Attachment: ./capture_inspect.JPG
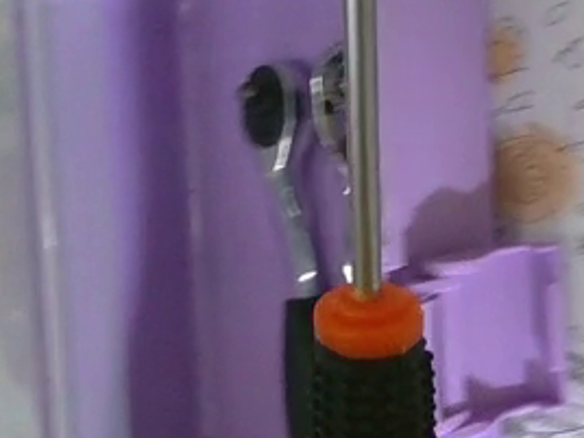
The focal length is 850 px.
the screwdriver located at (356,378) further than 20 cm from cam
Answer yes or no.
no
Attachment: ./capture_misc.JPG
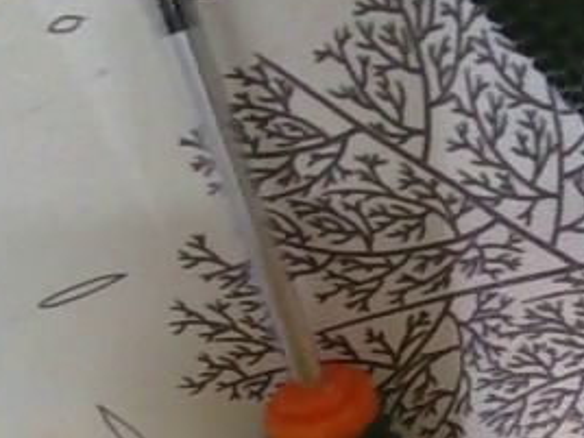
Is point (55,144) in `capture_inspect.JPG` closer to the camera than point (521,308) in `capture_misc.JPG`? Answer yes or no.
no
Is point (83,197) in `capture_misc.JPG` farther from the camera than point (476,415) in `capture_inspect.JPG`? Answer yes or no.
no
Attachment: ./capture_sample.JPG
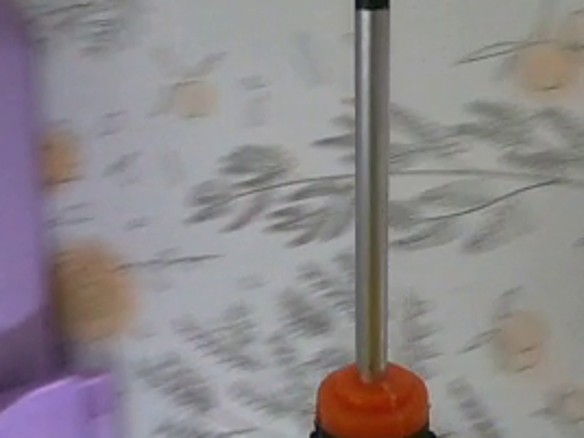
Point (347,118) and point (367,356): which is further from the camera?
point (347,118)
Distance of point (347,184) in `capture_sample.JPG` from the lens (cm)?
about 20.3 cm
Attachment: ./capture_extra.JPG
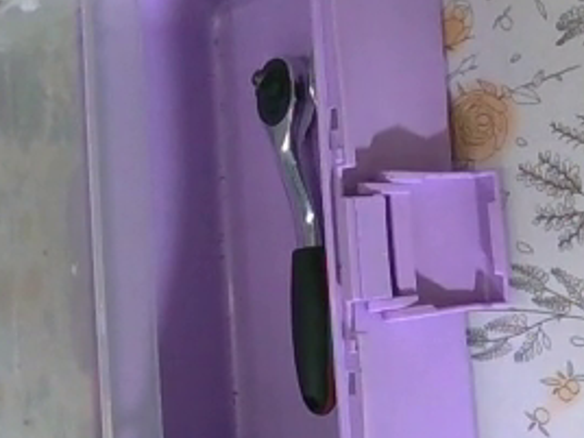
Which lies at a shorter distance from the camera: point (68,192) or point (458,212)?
point (458,212)
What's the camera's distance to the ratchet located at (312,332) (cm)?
about 34.5 cm
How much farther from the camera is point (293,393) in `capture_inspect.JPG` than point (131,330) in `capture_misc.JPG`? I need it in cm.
21.2 cm
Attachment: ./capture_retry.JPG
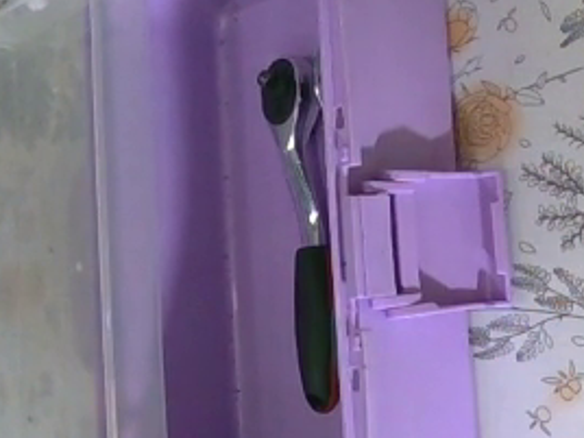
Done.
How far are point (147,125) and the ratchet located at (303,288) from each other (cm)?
about 9.5 cm
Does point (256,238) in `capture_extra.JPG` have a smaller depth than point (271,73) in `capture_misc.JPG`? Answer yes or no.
no
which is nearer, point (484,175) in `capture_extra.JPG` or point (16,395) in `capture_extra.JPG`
point (484,175) in `capture_extra.JPG`
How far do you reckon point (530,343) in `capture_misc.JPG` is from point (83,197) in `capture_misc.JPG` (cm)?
about 4.7 cm
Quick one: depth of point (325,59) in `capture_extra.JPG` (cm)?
about 26.3 cm
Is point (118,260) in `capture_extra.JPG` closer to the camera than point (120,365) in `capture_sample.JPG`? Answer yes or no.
no
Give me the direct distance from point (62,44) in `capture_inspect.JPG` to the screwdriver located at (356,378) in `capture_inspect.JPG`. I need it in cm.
about 22.5 cm
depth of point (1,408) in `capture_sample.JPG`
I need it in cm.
about 21.4 cm
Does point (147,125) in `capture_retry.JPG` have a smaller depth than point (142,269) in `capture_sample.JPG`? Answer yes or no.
no
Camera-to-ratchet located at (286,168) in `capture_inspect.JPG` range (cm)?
about 29.4 cm
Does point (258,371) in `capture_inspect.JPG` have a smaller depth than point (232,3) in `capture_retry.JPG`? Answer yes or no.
yes
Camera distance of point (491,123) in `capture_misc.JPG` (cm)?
about 7.8 cm
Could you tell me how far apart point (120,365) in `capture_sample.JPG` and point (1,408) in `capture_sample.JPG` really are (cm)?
about 3.7 cm
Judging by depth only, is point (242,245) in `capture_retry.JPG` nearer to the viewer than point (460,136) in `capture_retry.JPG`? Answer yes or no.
no
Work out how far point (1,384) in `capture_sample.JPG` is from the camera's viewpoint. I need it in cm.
about 22.6 cm
